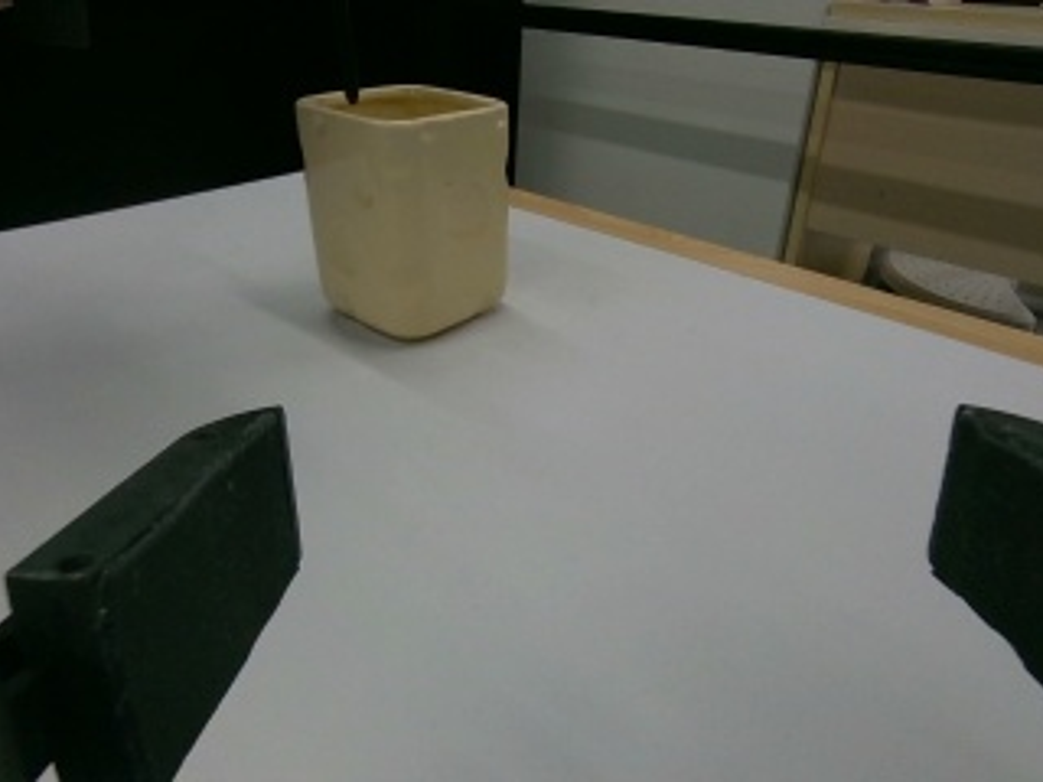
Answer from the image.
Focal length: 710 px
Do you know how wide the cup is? I'd put it at 9.7 centimeters.
